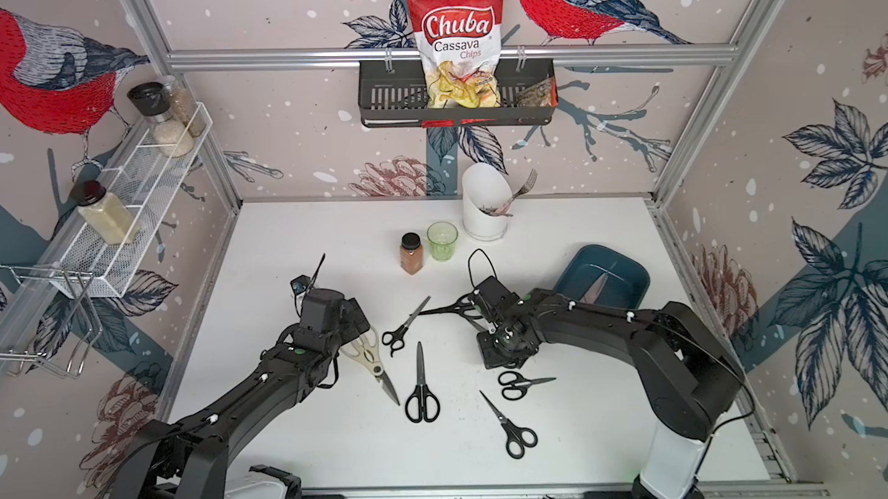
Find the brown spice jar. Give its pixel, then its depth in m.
(412, 248), 1.008 m
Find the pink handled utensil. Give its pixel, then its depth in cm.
(531, 181), 105.1 cm
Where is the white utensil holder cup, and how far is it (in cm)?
(486, 192), 107.8 cm
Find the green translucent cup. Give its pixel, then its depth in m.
(442, 236), 1.090 m
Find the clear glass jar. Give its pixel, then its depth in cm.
(183, 102), 86.3 cm
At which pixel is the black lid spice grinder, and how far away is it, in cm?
(152, 101), 78.7 cm
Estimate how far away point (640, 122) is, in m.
1.129
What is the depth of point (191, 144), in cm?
88.7
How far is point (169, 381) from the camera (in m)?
0.962
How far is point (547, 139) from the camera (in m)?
1.166
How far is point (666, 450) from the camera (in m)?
0.575
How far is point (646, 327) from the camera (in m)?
0.522
